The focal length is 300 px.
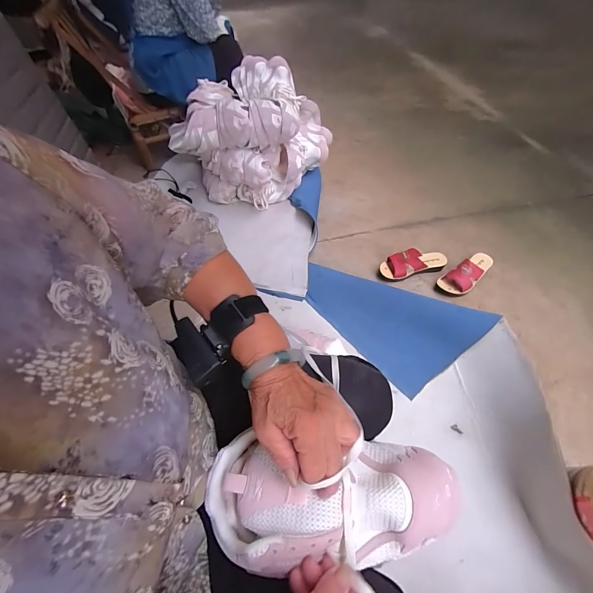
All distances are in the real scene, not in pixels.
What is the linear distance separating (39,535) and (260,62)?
1.284 metres

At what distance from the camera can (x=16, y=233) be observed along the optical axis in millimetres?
178

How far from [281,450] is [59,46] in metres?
2.801

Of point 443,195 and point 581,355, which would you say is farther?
point 443,195

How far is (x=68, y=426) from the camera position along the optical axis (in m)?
0.184

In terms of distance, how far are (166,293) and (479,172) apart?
1439 mm

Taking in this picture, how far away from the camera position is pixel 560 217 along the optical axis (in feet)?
3.799

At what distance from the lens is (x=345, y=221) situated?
116.7 cm

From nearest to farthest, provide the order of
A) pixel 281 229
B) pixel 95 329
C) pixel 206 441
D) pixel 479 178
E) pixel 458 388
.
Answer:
pixel 95 329
pixel 206 441
pixel 458 388
pixel 281 229
pixel 479 178

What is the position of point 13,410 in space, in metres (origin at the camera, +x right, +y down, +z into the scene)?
(-0.154, 0.062, 0.165)

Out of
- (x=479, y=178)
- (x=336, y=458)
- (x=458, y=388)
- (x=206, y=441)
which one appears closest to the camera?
(x=336, y=458)

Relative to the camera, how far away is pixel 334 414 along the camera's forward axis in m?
0.273

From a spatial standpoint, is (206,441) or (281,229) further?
(281,229)

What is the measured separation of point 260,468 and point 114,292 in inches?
8.32

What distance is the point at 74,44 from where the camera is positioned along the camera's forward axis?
106.1cm

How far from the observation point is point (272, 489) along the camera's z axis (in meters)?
0.285

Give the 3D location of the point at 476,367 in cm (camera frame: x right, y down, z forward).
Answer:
(46.9, 18.5, 78.4)

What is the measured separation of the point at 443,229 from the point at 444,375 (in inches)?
22.54

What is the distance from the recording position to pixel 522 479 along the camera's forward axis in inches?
24.73

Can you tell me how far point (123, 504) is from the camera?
0.187 m

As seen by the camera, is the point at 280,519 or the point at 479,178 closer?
the point at 280,519

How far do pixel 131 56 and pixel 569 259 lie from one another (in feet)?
5.630

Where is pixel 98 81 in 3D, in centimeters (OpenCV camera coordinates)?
(-87.9, -95.4, 133.7)
